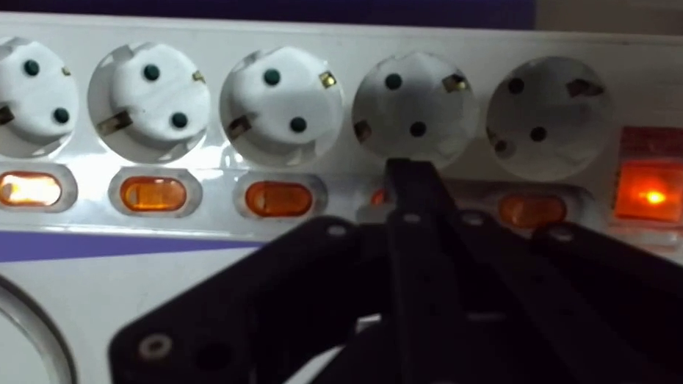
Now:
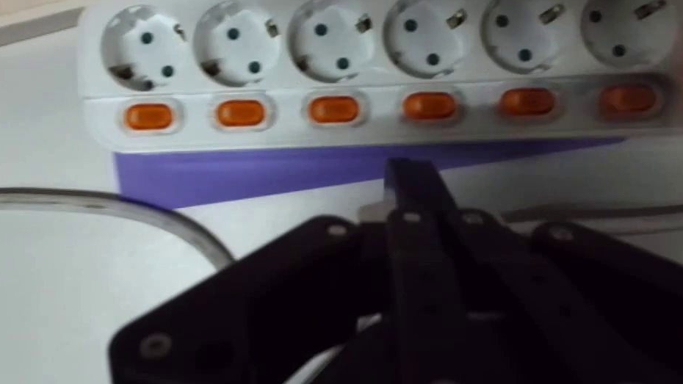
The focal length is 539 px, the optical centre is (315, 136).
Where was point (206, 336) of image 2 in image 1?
on the gripper
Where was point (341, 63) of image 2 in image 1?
[177, 120]
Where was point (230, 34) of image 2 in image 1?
[28, 70]
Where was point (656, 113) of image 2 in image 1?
hidden
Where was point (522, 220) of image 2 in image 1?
hidden
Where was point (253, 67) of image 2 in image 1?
[58, 116]
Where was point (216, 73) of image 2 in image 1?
[6, 122]
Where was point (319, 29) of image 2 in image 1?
[148, 72]
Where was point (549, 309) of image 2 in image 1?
on the gripper
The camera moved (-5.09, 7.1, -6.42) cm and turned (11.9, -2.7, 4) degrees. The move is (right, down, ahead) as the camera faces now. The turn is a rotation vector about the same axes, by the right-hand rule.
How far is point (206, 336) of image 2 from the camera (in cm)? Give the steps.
Same point in image 1: it moves with the camera, so can't triangulate
Depth ≈ 8.8 cm
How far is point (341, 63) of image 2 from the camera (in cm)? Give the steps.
Same point in image 1: (177, 120)
Lens distortion: small
Without the rotation = (177, 120) rotated by (-11.9, 2.7, -4) degrees = (205, 241)
Shift in y = 241 − 63 = 178 px
Pixels from centre = 241 − 136 = 105 px
Depth = (focal length × move down − pixels from centre × move ahead) ÷ shift = (539 × 7.1 − 105 × (-6.42)) ÷ 178 = (3826.9 − (-674.1)) ÷ 178 = 4501 ÷ 178 = 25.3 cm
